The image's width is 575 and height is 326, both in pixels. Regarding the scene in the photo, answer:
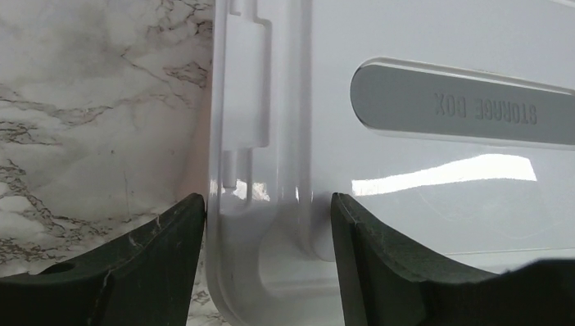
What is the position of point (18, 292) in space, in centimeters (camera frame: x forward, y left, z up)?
(4.3, 3.3, -1.6)

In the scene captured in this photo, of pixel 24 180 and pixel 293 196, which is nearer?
pixel 293 196

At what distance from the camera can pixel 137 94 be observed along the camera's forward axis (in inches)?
10.50

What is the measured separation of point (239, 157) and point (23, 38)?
19.2 cm

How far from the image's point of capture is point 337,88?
0.544 feet

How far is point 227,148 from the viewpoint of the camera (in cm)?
14.1

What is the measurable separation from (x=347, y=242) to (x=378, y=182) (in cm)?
6.2

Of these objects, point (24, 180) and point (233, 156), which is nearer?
point (233, 156)

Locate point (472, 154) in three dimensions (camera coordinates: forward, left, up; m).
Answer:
(0.188, -0.098, 0.005)

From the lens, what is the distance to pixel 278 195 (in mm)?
148

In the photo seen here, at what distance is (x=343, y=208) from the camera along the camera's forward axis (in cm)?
12.4

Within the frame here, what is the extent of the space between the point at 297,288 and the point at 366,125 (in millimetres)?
81

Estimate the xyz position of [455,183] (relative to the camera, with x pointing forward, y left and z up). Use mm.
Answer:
(182, -86, -11)

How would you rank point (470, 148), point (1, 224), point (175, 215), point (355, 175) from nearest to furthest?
point (175, 215), point (355, 175), point (470, 148), point (1, 224)

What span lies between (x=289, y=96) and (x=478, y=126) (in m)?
0.110

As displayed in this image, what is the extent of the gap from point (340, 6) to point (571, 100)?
6.42 inches

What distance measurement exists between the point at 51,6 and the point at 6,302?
26.0cm

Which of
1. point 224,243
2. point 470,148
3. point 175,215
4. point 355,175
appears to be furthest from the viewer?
point 470,148

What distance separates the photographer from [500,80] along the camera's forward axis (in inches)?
7.93

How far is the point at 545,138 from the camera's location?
0.680 feet

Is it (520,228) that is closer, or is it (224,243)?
(224,243)

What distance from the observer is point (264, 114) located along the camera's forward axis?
148 mm

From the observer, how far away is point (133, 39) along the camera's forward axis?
0.267 meters
